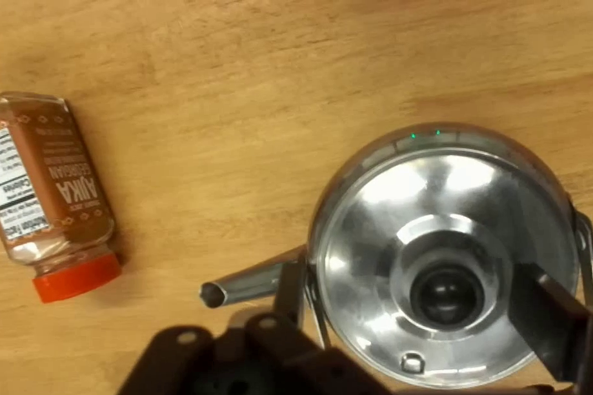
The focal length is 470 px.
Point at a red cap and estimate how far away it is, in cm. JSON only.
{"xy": [66, 283], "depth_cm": 24.9}
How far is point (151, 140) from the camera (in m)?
0.268
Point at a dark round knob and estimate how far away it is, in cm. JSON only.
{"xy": [445, 292], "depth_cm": 15.6}
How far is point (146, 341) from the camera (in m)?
0.299
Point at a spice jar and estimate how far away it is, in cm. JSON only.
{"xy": [15, 130], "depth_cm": 23.3}
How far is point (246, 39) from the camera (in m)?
0.246
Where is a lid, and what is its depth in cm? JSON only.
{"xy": [445, 215], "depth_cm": 16.3}
